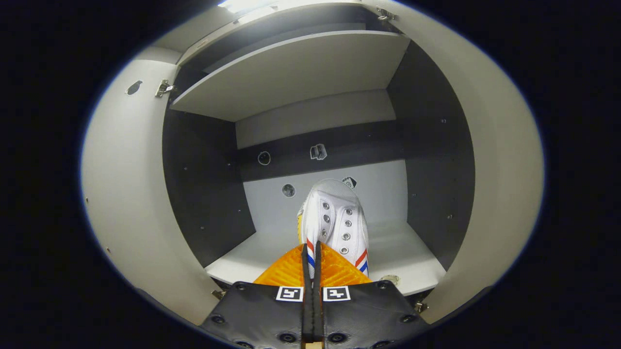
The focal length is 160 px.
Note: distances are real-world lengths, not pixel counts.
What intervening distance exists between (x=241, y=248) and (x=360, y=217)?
38.3cm

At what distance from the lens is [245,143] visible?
44.2 cm

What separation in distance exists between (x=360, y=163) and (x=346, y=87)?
23.1 centimetres

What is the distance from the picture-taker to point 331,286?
0.221 ft

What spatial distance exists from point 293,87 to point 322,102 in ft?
0.342

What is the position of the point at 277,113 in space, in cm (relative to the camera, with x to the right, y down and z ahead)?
(-10.1, -21.4, 41.0)

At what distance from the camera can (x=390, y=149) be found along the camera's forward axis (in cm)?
36.2

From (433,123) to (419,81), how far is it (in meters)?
0.083

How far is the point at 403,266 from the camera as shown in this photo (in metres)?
0.213

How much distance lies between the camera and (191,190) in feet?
0.904

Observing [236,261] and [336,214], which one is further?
[236,261]

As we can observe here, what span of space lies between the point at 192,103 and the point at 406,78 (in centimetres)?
45.3

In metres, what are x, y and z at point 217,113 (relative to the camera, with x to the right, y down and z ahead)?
(-0.260, -0.203, 0.334)

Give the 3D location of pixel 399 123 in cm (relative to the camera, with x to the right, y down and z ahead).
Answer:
(22.4, -15.8, 32.9)

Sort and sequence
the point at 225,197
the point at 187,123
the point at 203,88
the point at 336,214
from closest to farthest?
the point at 336,214 → the point at 203,88 → the point at 187,123 → the point at 225,197

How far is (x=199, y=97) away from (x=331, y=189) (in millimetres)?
343

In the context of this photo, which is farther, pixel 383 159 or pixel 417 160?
pixel 383 159

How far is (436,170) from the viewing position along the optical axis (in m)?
0.200

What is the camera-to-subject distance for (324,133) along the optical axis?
0.393 meters

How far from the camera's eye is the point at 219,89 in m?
0.227

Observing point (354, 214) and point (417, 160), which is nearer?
point (354, 214)

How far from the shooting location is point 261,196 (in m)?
0.462

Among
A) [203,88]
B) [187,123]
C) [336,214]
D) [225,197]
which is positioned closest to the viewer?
[336,214]
